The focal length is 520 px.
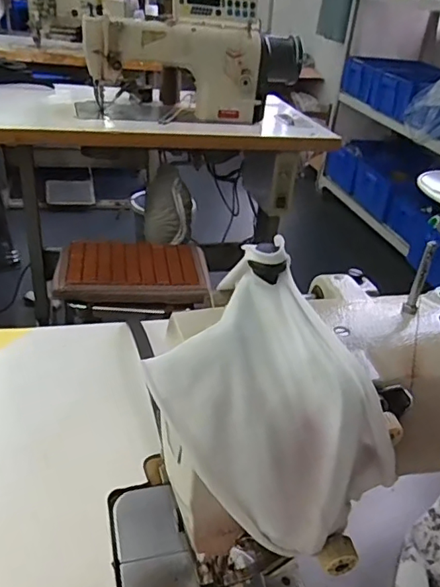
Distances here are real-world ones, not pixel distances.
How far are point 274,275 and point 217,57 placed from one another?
1.27 meters

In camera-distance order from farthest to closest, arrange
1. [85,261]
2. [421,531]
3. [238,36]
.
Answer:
[238,36] → [85,261] → [421,531]

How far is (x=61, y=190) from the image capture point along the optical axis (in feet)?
8.87

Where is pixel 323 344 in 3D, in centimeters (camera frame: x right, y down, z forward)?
(4.1, 2.1, 20.9)

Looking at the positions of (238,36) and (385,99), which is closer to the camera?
(238,36)

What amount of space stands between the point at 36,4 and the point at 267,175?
1.55m

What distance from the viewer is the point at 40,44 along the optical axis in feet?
7.91

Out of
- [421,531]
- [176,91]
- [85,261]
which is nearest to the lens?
[421,531]

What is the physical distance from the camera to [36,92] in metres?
1.56

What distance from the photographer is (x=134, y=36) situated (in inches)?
51.89

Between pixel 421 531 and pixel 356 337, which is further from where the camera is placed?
pixel 421 531

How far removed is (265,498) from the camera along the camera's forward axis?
23.4cm

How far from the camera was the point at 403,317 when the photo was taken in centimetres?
27.9

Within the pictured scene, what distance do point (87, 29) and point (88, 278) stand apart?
61.1 centimetres

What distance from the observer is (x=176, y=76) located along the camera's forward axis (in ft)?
5.09

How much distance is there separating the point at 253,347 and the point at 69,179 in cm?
273.4

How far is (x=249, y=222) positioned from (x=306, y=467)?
66.68 inches

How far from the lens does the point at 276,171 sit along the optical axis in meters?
1.49

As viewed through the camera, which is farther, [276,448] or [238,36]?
[238,36]

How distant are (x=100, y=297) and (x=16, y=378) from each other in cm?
60.3

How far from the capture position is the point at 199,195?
6.527ft

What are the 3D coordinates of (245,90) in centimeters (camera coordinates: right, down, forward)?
(7.0, -54.1, 143.1)

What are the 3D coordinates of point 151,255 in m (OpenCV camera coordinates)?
(-0.167, -0.093, 1.303)
